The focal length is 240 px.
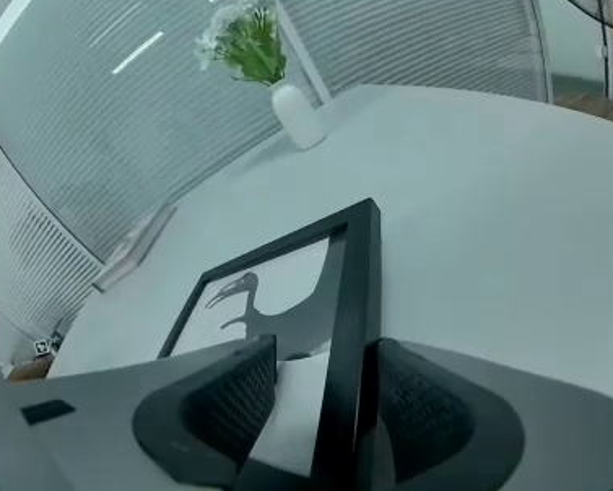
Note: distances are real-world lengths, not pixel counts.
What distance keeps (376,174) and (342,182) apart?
42 millimetres

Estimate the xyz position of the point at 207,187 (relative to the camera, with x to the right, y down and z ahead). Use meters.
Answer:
(-0.279, -0.157, 0.653)

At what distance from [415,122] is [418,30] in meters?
0.668

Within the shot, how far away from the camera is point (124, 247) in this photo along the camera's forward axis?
1.773ft

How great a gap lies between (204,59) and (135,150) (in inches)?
21.05

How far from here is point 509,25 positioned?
0.572m

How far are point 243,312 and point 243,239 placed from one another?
0.158 metres

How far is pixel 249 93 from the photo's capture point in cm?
65.8

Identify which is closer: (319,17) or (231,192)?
(231,192)

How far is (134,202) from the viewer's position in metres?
0.787

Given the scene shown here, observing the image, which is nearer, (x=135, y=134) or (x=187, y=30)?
(x=187, y=30)

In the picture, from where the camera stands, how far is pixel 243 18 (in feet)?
0.922

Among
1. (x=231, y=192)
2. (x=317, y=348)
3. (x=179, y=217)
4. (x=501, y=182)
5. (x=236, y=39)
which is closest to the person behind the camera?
(x=317, y=348)

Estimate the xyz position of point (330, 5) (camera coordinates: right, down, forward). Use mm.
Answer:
(61, -712, 532)

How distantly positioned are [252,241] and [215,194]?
319mm

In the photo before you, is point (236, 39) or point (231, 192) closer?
point (236, 39)

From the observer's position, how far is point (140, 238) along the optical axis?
52.6 cm

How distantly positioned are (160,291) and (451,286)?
0.364 meters

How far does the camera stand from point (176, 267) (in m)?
0.366

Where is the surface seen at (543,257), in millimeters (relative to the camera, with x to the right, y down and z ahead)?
(132, 11, 103)

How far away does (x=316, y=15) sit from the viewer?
547mm

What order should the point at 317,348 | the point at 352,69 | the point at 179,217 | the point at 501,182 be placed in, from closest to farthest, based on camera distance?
the point at 317,348
the point at 501,182
the point at 179,217
the point at 352,69

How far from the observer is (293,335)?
13.6 centimetres
